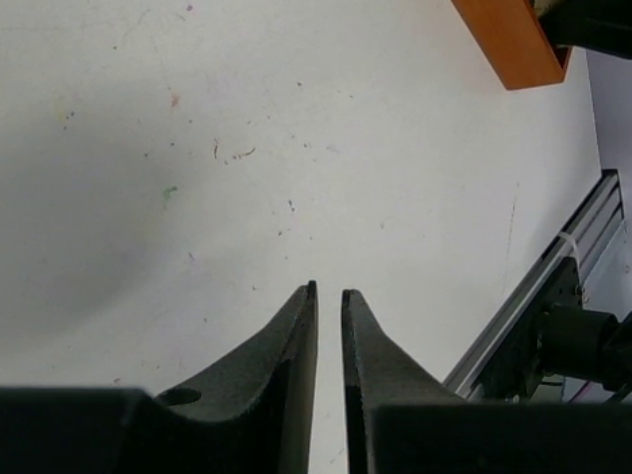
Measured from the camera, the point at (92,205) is 21 centimeters away.
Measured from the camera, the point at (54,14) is 20 centimeters away.
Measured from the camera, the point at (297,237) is 28 centimeters away.
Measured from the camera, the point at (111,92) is 21 centimeters away.
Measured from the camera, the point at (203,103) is 24 centimeters away.
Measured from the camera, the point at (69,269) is 20 centimeters away.
